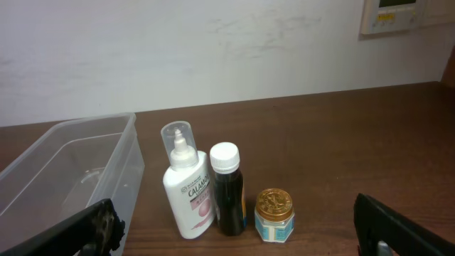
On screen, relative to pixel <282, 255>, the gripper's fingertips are higher.
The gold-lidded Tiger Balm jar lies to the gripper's right.
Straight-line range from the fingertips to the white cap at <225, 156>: 13 cm.
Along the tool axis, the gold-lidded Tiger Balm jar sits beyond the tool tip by 11 cm.
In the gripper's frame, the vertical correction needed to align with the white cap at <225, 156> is 5 cm down.
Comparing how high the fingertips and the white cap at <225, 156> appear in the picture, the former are lower.
